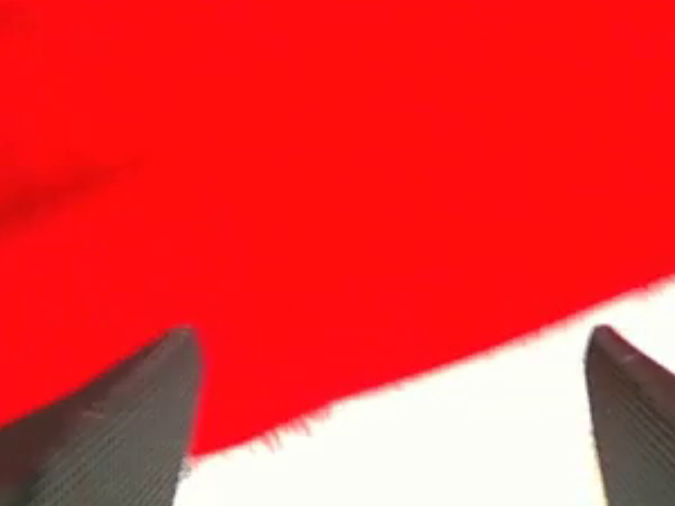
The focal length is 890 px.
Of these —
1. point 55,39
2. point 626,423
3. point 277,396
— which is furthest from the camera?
point 277,396

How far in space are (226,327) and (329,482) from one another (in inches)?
2.44

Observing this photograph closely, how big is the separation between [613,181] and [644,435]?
0.545ft

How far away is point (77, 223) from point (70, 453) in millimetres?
170

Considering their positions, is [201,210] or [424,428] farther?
[424,428]

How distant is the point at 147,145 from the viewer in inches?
10.10

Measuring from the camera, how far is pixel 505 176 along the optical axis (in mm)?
264

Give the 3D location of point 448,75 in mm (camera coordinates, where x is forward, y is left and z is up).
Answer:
(257, -33, 52)

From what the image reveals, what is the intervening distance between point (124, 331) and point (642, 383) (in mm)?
181

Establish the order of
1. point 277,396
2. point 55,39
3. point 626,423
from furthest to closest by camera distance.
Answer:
point 277,396 > point 55,39 > point 626,423

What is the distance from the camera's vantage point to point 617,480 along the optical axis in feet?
0.416

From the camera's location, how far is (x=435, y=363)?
27.4 cm

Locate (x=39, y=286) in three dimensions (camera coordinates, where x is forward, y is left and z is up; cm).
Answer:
(25.8, 8.5, -0.9)

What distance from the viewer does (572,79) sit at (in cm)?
25.9

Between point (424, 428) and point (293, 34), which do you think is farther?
point (424, 428)

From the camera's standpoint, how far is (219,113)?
0.256 m

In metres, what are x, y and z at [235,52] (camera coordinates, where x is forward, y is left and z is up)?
(0.254, 0.029, 0.057)

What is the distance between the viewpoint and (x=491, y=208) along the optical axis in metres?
0.265

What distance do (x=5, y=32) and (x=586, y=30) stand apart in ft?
0.543

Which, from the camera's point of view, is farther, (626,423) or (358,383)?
(358,383)

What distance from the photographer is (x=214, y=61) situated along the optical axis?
0.833ft

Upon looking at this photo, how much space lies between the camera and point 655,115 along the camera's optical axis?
263mm

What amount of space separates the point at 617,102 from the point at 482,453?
11.9 centimetres
